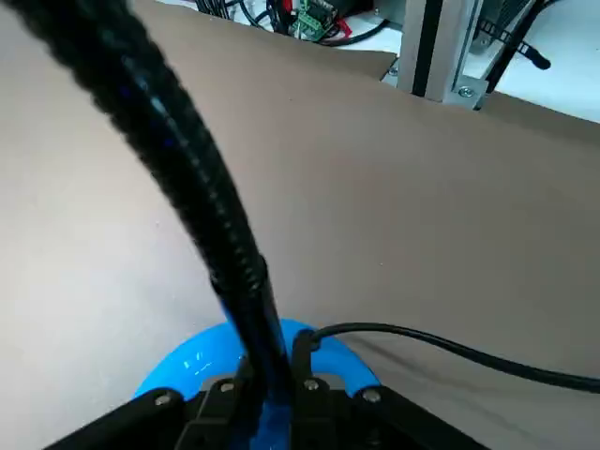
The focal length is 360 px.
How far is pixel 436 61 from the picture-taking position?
0.249 meters

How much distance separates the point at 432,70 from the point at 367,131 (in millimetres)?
61

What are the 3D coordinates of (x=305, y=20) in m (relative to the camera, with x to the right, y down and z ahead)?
(0.004, -0.203, 0.355)

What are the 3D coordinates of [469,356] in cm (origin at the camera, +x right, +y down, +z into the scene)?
(8.2, 6.3, 17.6)

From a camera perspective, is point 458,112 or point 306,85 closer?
point 458,112

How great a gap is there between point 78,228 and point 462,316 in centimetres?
25.9

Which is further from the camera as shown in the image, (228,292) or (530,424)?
(530,424)

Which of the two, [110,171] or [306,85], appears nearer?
[110,171]

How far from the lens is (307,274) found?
21.6 centimetres

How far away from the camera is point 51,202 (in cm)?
27.6

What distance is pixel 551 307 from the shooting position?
18.8 cm

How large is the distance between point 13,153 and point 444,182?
35.5 cm

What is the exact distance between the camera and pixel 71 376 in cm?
20.2

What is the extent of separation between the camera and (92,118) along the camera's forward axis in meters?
0.325

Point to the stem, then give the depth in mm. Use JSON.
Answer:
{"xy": [251, 330], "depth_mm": 88}

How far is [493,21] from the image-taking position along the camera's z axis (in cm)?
29.2

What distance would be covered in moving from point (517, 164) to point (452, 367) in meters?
0.142

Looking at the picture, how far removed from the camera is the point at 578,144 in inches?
9.41
